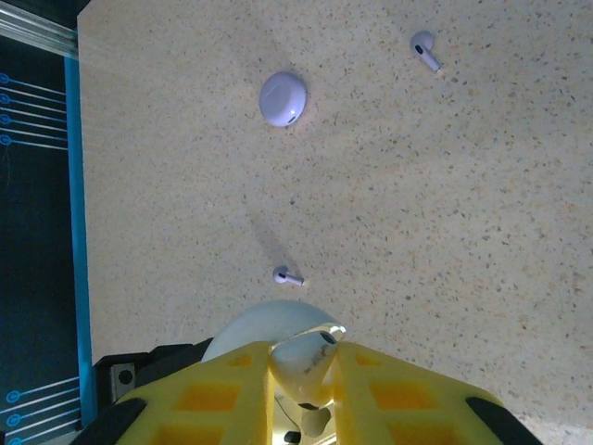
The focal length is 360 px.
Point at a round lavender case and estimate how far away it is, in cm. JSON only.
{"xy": [283, 98], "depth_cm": 32.9}
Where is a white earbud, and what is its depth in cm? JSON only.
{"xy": [302, 357], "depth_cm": 8.8}
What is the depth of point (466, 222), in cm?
25.1
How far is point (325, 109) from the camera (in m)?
0.324
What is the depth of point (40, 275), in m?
0.636
